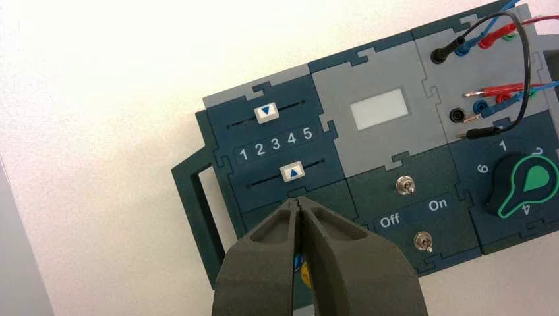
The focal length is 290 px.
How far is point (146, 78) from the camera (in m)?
0.347
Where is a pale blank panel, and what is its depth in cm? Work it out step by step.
Pixel: (380, 108)
Edges: (354, 117), (404, 101)
Size in the image = sqrt((404 - 354)**2 + (117 - 101)**2) = 52 px
Physical size ~ 4.9 cm
Distance from the camera = focal length * physical size / size in the image = 290 * 4.9 / 52 = 27.3 cm
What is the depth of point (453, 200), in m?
0.264
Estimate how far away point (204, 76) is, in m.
0.347
